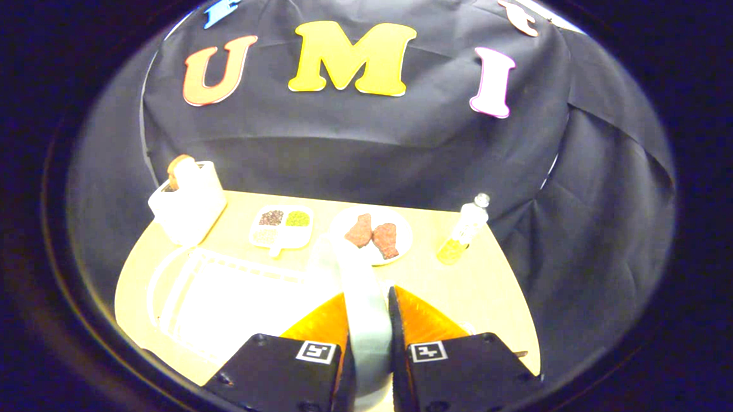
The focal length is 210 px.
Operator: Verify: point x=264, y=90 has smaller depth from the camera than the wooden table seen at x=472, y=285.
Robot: no
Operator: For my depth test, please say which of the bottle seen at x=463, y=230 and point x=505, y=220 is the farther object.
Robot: point x=505, y=220
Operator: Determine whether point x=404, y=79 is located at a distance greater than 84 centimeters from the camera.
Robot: no
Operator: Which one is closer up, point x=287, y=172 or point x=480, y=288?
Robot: point x=480, y=288
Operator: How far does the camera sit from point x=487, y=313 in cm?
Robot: approximately 34.5 centimeters
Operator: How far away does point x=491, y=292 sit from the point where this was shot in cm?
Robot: approximately 39.4 centimeters
